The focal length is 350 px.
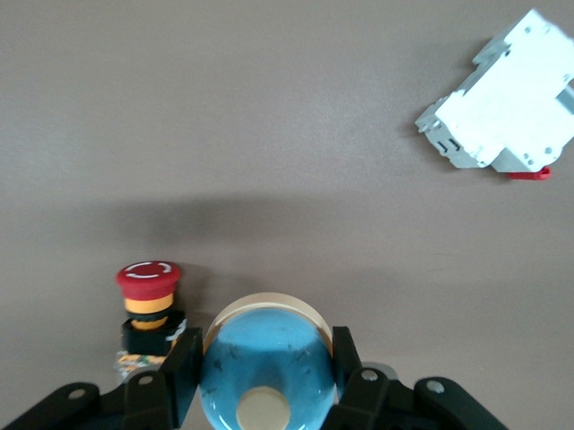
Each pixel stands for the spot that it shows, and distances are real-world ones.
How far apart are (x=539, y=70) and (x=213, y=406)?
0.230 meters

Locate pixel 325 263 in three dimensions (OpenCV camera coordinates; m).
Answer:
(0.024, 0.032, 0.236)

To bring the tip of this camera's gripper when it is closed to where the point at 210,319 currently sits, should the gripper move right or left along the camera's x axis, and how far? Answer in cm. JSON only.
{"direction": "left", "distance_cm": 4.4}

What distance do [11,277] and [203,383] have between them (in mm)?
193

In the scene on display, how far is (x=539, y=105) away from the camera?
0.187m

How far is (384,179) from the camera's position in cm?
22.8

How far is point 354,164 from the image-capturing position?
227 mm

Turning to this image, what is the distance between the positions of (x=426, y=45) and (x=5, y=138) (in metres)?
0.283

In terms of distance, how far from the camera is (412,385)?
245mm

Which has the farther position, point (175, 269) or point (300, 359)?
point (175, 269)

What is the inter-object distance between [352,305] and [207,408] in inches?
5.05

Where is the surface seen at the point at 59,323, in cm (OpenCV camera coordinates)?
(-16.4, 7.7, 24.6)

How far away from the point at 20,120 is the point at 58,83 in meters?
0.036

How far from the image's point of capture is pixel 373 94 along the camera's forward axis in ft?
0.727

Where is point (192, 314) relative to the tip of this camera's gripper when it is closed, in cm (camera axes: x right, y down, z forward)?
(-5.7, 0.9, 7.9)

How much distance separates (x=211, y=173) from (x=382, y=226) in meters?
0.119

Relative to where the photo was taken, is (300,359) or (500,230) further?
(500,230)

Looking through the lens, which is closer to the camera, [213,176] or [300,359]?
[300,359]

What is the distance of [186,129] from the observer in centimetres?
22.7

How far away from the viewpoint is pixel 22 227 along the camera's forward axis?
9.36 inches

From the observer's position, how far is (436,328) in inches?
9.43

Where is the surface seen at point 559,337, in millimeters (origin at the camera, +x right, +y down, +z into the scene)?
(187, 84, 238)

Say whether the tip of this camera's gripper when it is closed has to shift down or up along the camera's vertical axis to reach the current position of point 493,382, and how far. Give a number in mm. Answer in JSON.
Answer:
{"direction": "down", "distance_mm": 58}

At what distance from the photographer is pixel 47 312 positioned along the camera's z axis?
245 millimetres

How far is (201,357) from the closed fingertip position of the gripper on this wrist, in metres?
0.030
